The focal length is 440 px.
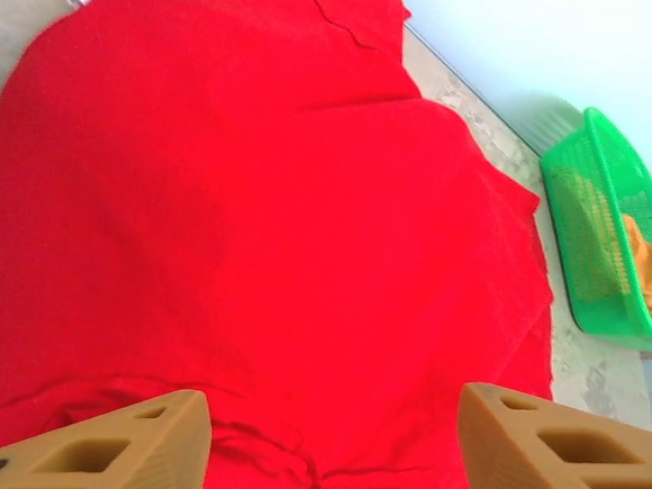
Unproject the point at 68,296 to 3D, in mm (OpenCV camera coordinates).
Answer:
(-131, 26, 221)

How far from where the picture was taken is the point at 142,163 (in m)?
0.26

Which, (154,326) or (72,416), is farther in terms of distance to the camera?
(154,326)

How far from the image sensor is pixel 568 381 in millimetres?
544

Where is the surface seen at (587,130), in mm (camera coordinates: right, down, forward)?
(387, -168, 643)

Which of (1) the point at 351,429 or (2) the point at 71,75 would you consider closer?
(2) the point at 71,75

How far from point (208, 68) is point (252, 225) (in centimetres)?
11.8

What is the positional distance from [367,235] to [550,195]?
1.510 feet

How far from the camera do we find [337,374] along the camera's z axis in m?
0.30

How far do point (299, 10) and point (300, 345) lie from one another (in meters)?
0.30

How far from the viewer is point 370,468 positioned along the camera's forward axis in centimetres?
29.8

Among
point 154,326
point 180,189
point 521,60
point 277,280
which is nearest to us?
point 154,326

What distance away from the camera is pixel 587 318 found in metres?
0.59

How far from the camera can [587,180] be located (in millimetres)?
628

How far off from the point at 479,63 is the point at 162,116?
0.59 m

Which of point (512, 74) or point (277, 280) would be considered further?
point (512, 74)

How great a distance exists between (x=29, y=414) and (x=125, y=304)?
0.07m

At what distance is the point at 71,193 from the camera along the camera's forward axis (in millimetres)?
235

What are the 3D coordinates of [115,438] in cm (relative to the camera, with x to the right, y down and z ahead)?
(-3.5, 3.2, 7.2)

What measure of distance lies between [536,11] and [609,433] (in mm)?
705

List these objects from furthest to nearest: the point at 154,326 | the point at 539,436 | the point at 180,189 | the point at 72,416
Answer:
the point at 180,189 → the point at 154,326 → the point at 72,416 → the point at 539,436

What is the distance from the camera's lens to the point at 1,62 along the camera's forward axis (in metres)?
0.23

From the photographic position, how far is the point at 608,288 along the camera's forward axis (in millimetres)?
565
